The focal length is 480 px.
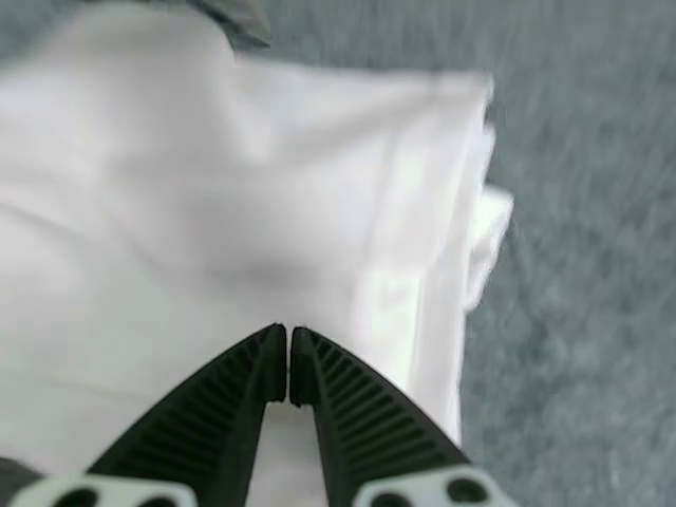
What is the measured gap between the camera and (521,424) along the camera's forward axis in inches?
5.94

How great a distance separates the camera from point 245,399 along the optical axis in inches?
3.97

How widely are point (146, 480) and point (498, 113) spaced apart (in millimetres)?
160

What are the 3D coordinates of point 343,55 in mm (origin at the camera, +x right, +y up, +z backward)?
(4, 73, -182)

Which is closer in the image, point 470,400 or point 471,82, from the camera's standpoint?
point 470,400

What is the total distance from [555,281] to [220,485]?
0.417ft

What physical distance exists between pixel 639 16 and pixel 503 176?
0.09 meters

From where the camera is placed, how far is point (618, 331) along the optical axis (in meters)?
0.16

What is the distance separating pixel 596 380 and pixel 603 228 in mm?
51

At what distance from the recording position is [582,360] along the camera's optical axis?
15.5 centimetres

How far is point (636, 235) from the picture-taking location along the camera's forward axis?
165 mm

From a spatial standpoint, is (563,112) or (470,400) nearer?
(470,400)

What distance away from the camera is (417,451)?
0.08 metres

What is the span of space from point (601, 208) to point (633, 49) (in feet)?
0.22

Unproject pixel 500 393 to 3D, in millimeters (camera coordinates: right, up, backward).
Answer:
(53, -46, -153)

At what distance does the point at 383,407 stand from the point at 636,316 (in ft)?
0.36

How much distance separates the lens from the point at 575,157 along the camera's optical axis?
0.17 metres

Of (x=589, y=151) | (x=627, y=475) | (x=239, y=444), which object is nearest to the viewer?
(x=239, y=444)

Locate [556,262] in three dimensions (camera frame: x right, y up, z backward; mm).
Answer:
(75, -4, -163)

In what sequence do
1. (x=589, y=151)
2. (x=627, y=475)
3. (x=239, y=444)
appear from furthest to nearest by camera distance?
(x=589, y=151), (x=627, y=475), (x=239, y=444)

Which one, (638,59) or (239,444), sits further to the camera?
(638,59)

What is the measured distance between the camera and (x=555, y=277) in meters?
0.16

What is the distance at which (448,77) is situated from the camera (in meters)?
0.18
